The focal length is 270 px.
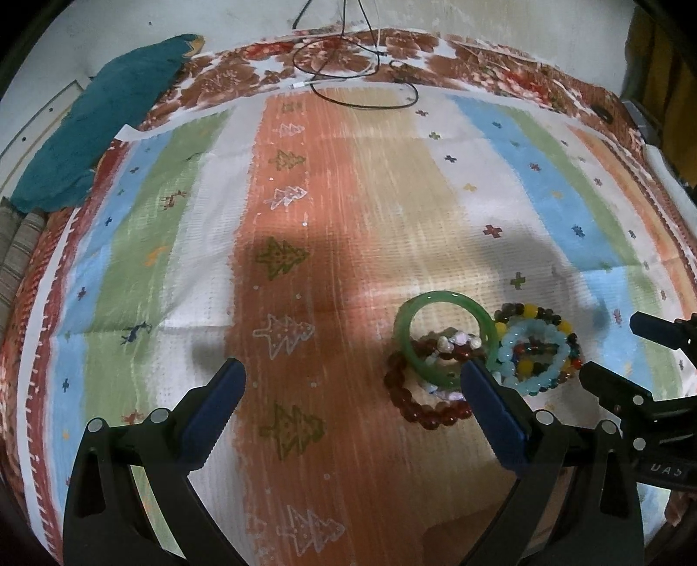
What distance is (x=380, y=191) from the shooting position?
0.245 meters

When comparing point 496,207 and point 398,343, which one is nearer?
point 398,343

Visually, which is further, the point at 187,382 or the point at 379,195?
the point at 379,195

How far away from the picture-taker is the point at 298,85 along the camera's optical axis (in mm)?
376

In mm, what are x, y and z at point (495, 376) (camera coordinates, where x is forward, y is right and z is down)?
(158, 98, 61)

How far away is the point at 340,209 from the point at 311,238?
0.040 meters

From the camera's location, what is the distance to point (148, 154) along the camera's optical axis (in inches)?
12.20

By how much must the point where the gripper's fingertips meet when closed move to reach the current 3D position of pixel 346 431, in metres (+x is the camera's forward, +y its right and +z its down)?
(0.019, -0.004, 0.055)

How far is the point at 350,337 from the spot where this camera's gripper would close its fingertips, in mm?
50

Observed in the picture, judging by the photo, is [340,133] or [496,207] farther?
[340,133]

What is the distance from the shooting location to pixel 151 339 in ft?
0.558

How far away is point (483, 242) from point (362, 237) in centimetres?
10.9

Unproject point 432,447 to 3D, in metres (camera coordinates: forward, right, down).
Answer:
(0.146, 0.051, 0.104)

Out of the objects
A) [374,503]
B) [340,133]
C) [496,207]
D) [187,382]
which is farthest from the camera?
[340,133]

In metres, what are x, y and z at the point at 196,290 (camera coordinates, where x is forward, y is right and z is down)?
(0.191, -0.127, 0.003)

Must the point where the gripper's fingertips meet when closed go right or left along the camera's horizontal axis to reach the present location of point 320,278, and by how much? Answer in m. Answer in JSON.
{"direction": "left", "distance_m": 0.024}

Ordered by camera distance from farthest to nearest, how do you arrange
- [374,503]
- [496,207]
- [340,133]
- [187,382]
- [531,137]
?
[531,137] > [340,133] > [496,207] > [187,382] > [374,503]

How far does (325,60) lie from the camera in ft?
1.404

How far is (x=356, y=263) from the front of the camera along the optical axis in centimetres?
20.7

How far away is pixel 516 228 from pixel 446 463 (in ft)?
0.717

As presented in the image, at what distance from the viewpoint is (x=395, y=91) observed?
1.203 ft

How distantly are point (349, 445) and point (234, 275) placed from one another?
150 mm

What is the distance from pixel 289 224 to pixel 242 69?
1.731 feet

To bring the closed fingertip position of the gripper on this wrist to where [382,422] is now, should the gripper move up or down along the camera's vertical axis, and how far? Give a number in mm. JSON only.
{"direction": "down", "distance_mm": 50}

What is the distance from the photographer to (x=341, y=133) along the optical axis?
29.4cm

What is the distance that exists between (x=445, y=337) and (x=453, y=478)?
10.0cm

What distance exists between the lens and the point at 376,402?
15.9 centimetres
